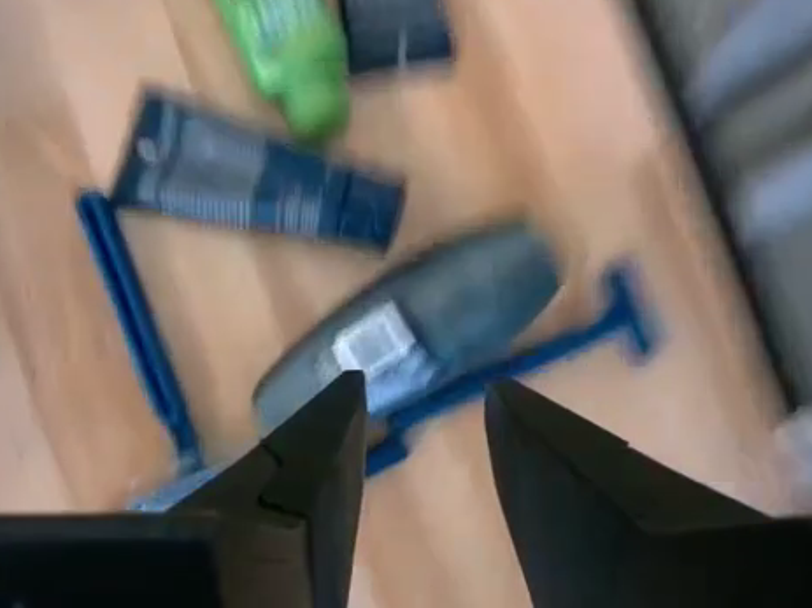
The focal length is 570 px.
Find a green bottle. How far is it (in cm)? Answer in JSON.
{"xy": [283, 21], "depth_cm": 19.4}
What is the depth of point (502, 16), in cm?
23.9
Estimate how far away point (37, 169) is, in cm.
19.9
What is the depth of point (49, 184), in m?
0.20
